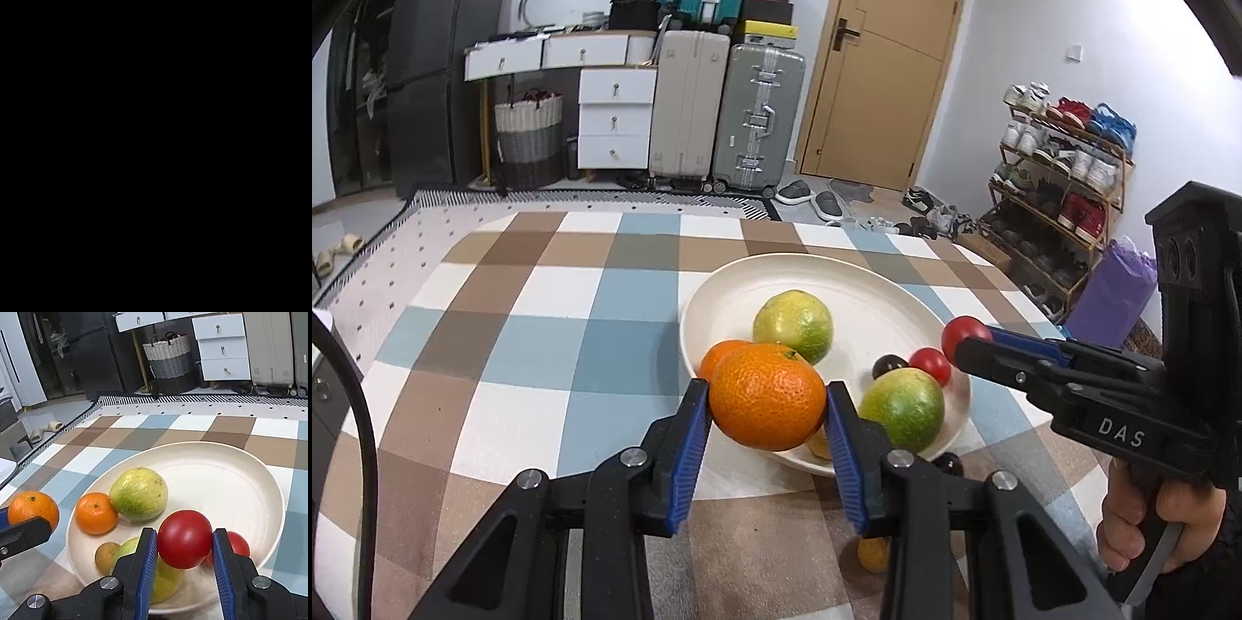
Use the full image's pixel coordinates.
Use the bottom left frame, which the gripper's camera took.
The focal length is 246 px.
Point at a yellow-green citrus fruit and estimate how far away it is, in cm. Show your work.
Position in the image: (138, 493)
Opposite edges: (120, 515), (160, 475)
Size in pixels = √((160 - 120)² + (515 - 475)²) = 57 px
True size ≈ 5.0 cm
Depth = focal length · true size / size in pixels = 246 · 5.0 / 57 = 21.6 cm
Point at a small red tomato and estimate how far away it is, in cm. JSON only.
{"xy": [185, 538], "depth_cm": 11.4}
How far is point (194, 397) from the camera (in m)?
1.69
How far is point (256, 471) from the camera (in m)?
0.23
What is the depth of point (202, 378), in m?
1.75
